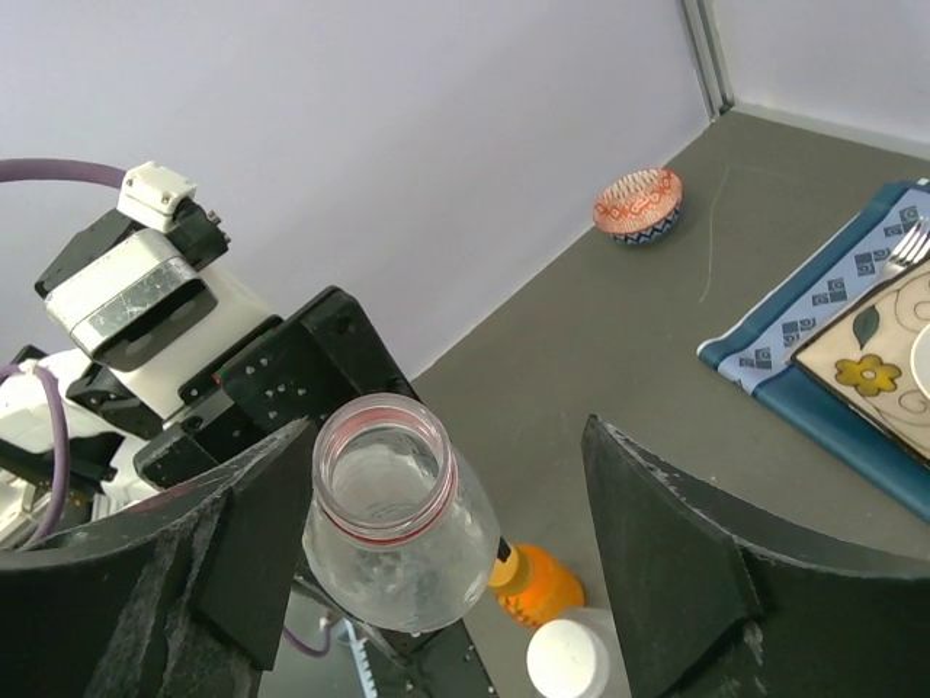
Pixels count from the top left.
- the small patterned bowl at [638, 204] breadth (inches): 4.5
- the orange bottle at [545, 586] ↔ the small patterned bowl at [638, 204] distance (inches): 20.4
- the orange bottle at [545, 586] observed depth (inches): 18.8
